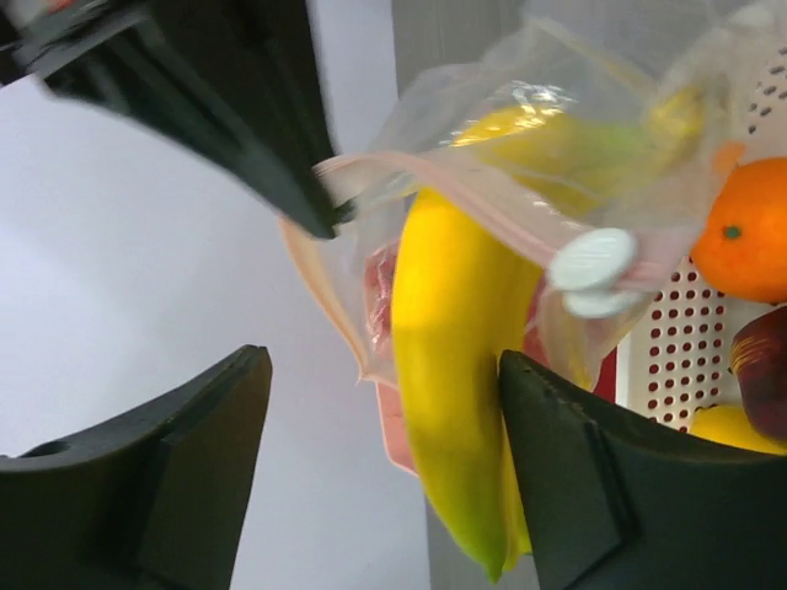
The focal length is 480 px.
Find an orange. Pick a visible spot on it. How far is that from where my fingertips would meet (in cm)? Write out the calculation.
Where the fingertips would meet: pixel (383, 356), depth ≈ 14.9 cm
Orange: pixel (739, 255), depth ≈ 23.9 cm
Forward = object depth − fingertip depth = 23.9 − 14.9 = 9.0 cm
Right of the fingertips ≈ 17.6 cm
Down from the fingertips ≈ -4.0 cm
Total distance = √(forward² + right² + down²) = √(9.0² + 17.6² + (-4.0)²) = 20.2 cm
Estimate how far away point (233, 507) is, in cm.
11.3
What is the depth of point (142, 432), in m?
0.08
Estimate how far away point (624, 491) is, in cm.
7.1
